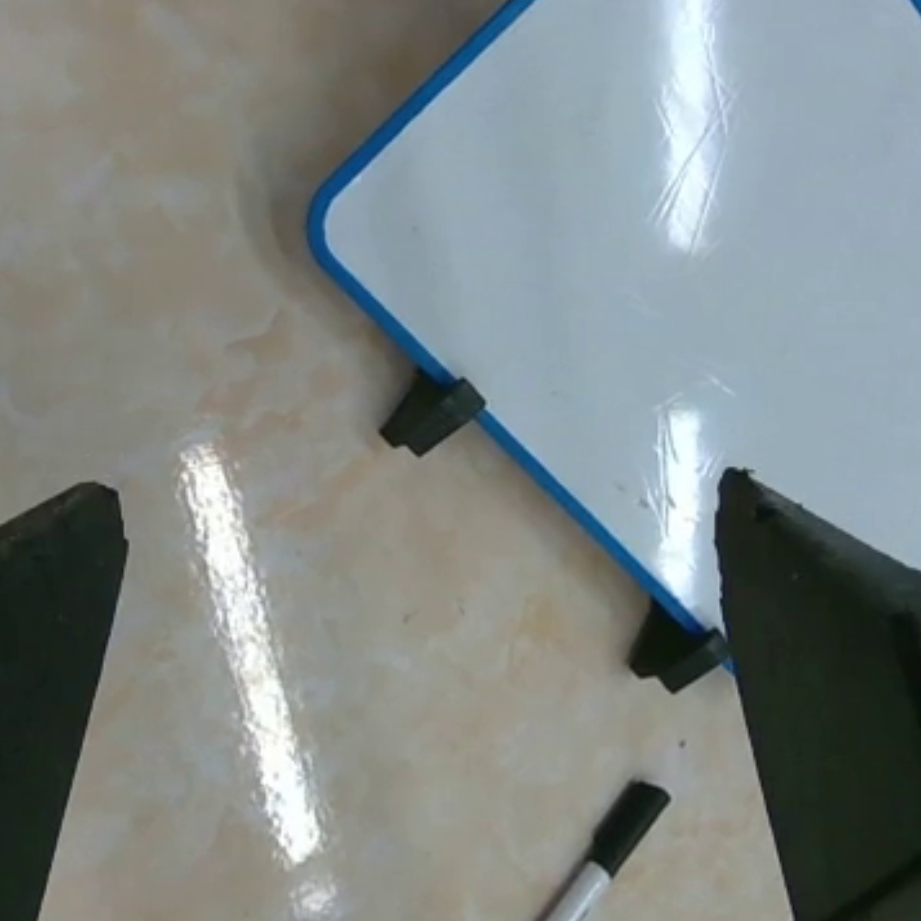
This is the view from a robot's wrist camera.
the whiteboard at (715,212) distance (gripper tips): 239 millimeters
left or right from the fingertips to the marker: Right
the marker depth (from camera): 396 millimeters
